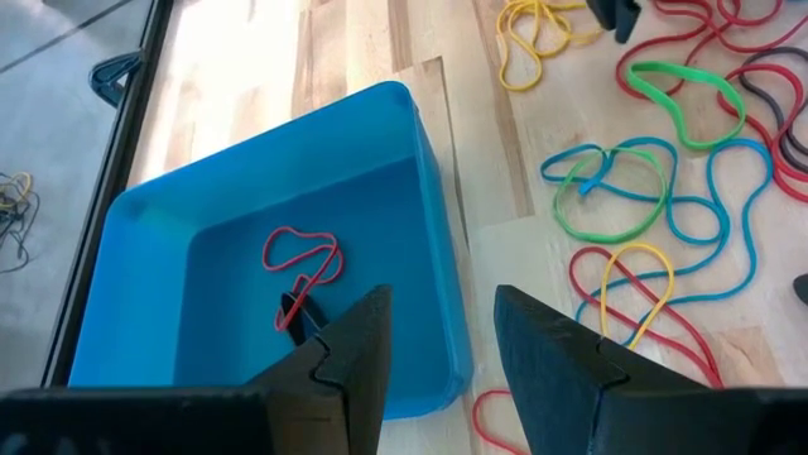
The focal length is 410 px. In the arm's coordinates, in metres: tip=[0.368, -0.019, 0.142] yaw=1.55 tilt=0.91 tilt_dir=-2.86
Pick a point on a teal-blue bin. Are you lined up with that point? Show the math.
Teal-blue bin: pixel (335, 175)
Where the gripper would land if lowered straight down: (518, 378)
Gap right in the image ≈ -0.114 m
Gap up in the image ≈ 0.152 m
Image right, in the arm's axes = (cos(yaw), sin(yaw)) = (cos(1.55), sin(1.55)) = (0.021, 1.000)
Image up, in the arm's axes = (-sin(yaw), cos(yaw)) = (-1.000, 0.021)
Move = gap right × image right + gap up × image up = -0.114 × (0.021, 1.000) + 0.152 × (-1.000, 0.021) = (-0.154, -0.111) m
Target = tip + move = (0.368, -0.019) + (-0.154, -0.111) = (0.214, -0.130) m
Distance to move = √((-0.154)² + (-0.111)²) = 0.190 m
Lined up (within 0.02 m)? 0.190 ≥ 0.02, so no
